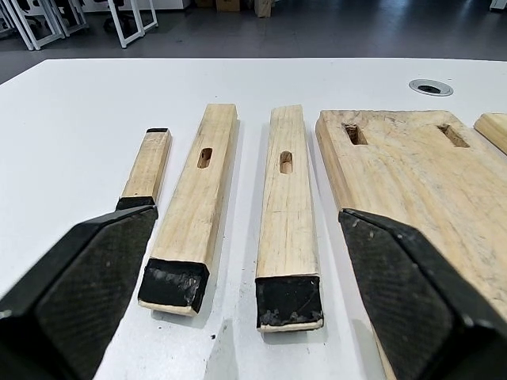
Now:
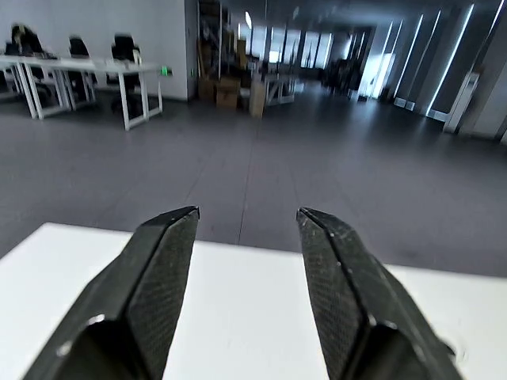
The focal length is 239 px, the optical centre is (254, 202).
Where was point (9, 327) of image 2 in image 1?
[28, 115]
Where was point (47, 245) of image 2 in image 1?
[52, 77]
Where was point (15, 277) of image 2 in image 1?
[29, 94]
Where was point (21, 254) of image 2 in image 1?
[31, 83]
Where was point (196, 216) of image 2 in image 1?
on the gripper
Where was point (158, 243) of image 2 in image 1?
on the gripper
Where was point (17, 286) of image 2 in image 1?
[31, 97]
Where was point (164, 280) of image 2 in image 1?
on the gripper
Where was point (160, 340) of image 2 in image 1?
on the gripper
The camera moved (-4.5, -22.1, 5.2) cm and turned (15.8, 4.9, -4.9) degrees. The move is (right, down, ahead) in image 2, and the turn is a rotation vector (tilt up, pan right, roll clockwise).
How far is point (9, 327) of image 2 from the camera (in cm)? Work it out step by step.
Same point in image 1: (28, 115)
Lens distortion: small
Without the rotation = (28, 115) rotated by (-15.8, -4.9, 4.9) degrees = (11, 161)
Parallax in y = 161 - 327 = -166 px
Pixels from centre = 161 - 202 = -41 px
Depth = (focal length * move down - pixels from centre * move ahead) / parallax = (239 * (-22.1) - (-41) * 5.2) / (-166) = (-5281.9 - (-213.2)) / (-166) = -5068.7 / (-166) = 30.5 cm
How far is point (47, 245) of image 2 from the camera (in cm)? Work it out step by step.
Same point in image 1: (52, 77)
Lens distortion: small
Without the rotation = (52, 77) rotated by (-15.8, -4.9, 4.9) degrees = (48, 130)
Parallax in y = 130 - 245 = -115 px
Pixels from centre = 130 - 202 = -72 px
Depth = (focal length * move down - pixels from centre * move ahead) / parallax = (239 * (-22.1) - (-72) * 5.2) / (-115) = (-5281.9 - (-374.4)) / (-115) = -4907.5 / (-115) = 42.7 cm
